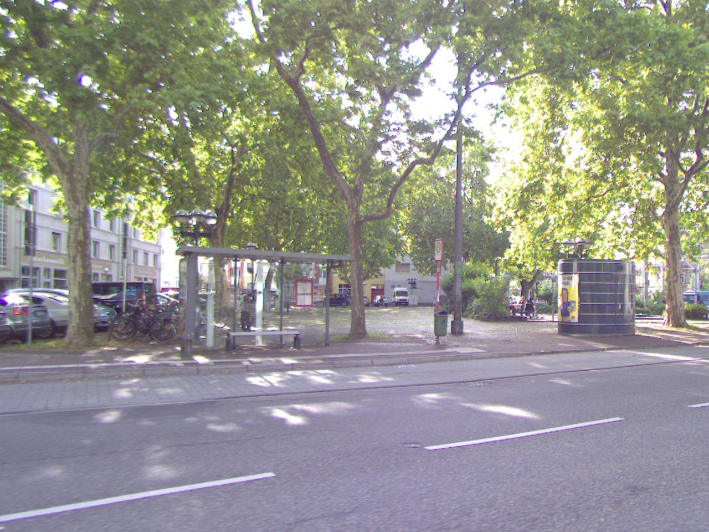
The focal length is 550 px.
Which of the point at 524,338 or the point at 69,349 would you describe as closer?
the point at 69,349

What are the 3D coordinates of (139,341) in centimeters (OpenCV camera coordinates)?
(-588, 201, 1587)

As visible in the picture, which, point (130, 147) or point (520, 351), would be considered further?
point (130, 147)

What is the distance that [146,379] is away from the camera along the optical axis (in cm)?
1022

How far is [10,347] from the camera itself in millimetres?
13669

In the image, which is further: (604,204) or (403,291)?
(403,291)

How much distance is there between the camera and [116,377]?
414 inches

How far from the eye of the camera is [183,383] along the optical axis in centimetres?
975

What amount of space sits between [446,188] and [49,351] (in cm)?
5663

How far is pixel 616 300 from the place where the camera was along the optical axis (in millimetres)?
19273

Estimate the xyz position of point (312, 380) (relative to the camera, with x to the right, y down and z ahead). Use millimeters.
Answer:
(-735, 2012, 10003)

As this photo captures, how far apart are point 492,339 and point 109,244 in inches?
2244

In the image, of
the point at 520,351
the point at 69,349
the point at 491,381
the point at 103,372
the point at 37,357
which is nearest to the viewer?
the point at 491,381

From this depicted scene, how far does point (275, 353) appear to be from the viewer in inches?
515

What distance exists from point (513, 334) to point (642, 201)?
15024 mm

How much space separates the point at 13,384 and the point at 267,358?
4542 millimetres

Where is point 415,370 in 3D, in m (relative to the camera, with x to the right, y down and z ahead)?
(1.30, 2.13, 11.44)

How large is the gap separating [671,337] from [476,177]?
49.5 metres

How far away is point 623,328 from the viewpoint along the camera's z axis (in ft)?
63.8

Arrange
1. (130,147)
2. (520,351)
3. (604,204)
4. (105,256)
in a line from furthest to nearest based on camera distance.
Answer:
(105,256)
(604,204)
(130,147)
(520,351)

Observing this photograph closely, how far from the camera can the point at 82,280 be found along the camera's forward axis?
51.0 feet

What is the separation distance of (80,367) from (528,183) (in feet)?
62.8

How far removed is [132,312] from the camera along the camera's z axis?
57.6 feet
